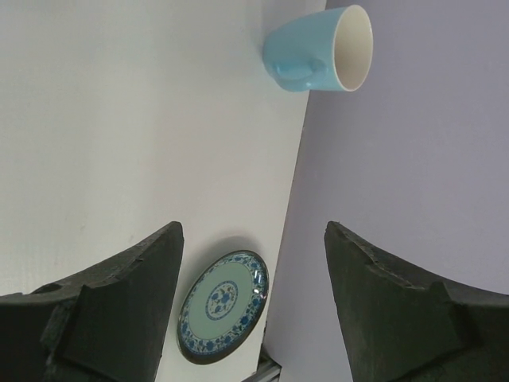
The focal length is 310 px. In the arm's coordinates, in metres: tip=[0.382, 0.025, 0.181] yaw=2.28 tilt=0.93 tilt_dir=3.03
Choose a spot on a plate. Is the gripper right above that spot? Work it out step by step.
Plate: at (223, 306)
Going straight down, the gripper lands at: (109, 164)
Gap right in the picture ≈ 0.117 m
Gap up in the picture ≈ -0.210 m
Picture right, in the arm's axes = (cos(yaw), sin(yaw)) = (cos(2.28), sin(2.28)) = (-0.651, 0.759)
Picture up, in the arm's axes = (-sin(yaw), cos(yaw)) = (-0.759, -0.651)
Move = gap right * picture right + gap up * picture up = 0.117 * (-0.651, 0.759) + (-0.210) * (-0.759, -0.651) = (0.083, 0.226) m
Goal = tip + move = (0.382, 0.025) + (0.083, 0.226) = (0.465, 0.251) m
Length of the move = sqrt(0.083^2 + 0.226^2) = 0.241 m
Lined up (within 0.02 m)? 0.241 >= 0.02, so no
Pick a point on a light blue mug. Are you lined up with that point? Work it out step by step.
Light blue mug: at (322, 51)
Going straight down, the gripper lands at: (109, 164)
Gap right in the picture ≈ 0.180 m
Gap up in the picture ≈ 0.097 m
Picture right, in the arm's axes = (cos(yaw), sin(yaw)) = (cos(2.28), sin(2.28)) = (-0.651, 0.759)
Picture up, in the arm's axes = (-sin(yaw), cos(yaw)) = (-0.759, -0.651)
Move = gap right * picture right + gap up * picture up = 0.180 * (-0.651, 0.759) + 0.097 * (-0.759, -0.651) = (-0.191, 0.073) m
Goal = tip + move = (0.382, 0.025) + (-0.191, 0.073) = (0.191, 0.098) m
Length of the move = sqrt((-0.191)^2 + 0.073^2) = 0.204 m
Lined up (within 0.02 m)? 0.204 >= 0.02, so no
